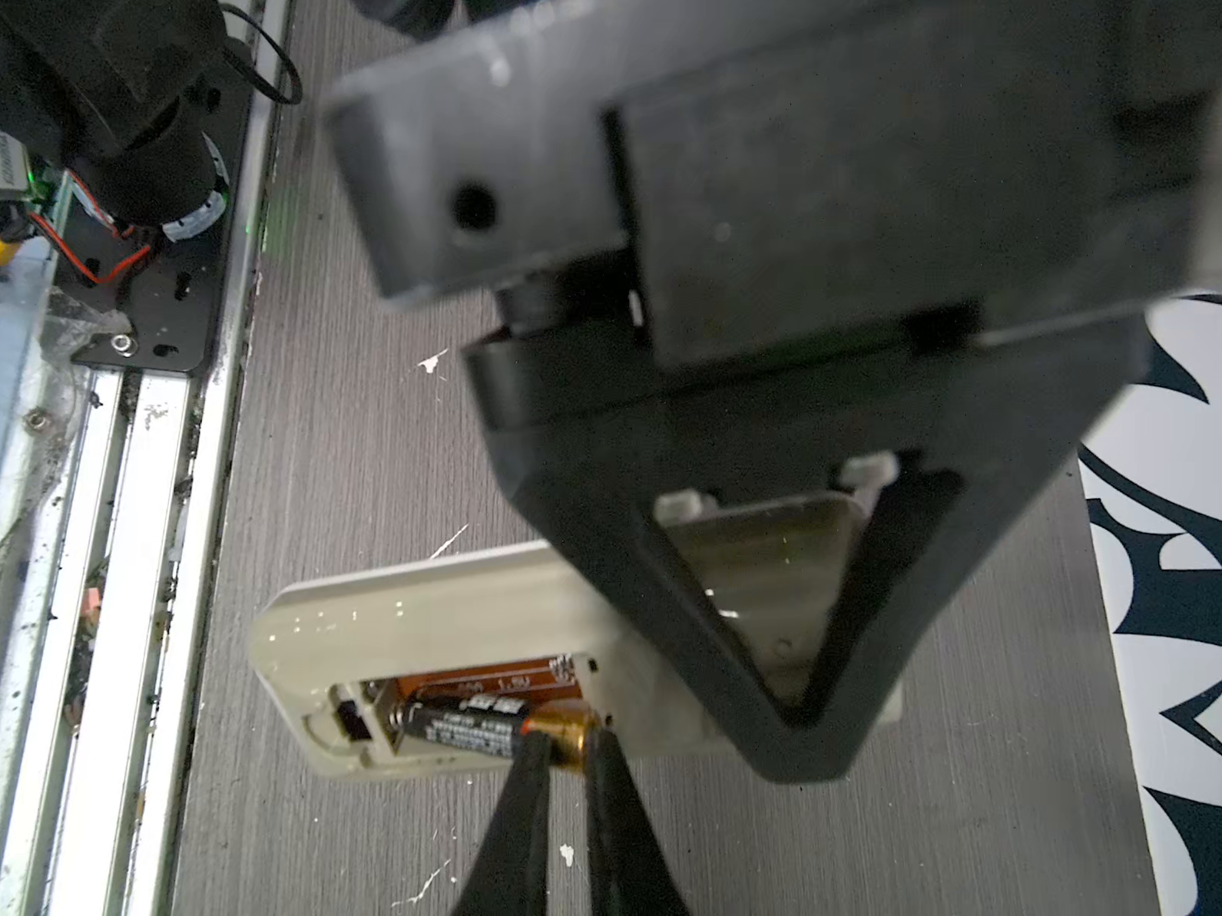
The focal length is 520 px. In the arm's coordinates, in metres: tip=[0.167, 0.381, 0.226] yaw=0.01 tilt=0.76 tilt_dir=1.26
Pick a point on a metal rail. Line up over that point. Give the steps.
Metal rail: pixel (130, 552)
Going straight down, the gripper lands at: (564, 755)
Gap right in the image ≈ -0.164 m
Gap up in the image ≈ 0.051 m
Image right, in the arm's axes = (cos(yaw), sin(yaw)) = (cos(0.01), sin(0.01)) = (1.000, 0.010)
Image up, in the arm's axes = (-sin(yaw), cos(yaw)) = (-0.010, 1.000)
Move = gap right × image right + gap up × image up = -0.164 × (1.000, 0.010) + 0.051 × (-0.010, 1.000) = (-0.165, 0.049) m
Target = tip + move = (0.167, 0.381) + (-0.165, 0.049) = (0.002, 0.430) m
Length of the move = √((-0.165)² + 0.049²) = 0.172 m
Lined up before the move (within 0.02 m)? 0.172 ≥ 0.02, so no
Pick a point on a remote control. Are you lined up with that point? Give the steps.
Remote control: pixel (425, 617)
Going straight down, the gripper lands at: (564, 755)
Gap right in the image ≈ -0.026 m
Gap up in the image ≈ 0.023 m
Image right, in the arm's axes = (cos(yaw), sin(yaw)) = (cos(0.01), sin(0.01)) = (1.000, 0.010)
Image up, in the arm's axes = (-sin(yaw), cos(yaw)) = (-0.010, 1.000)
Move = gap right × image right + gap up × image up = -0.026 × (1.000, 0.010) + 0.023 × (-0.010, 1.000) = (-0.026, 0.023) m
Target = tip + move = (0.167, 0.381) + (-0.026, 0.023) = (0.141, 0.404) m
Length of the move = √((-0.026)² + 0.023²) = 0.035 m
Lined up (within 0.02 m)? 0.035 ≥ 0.02, so no
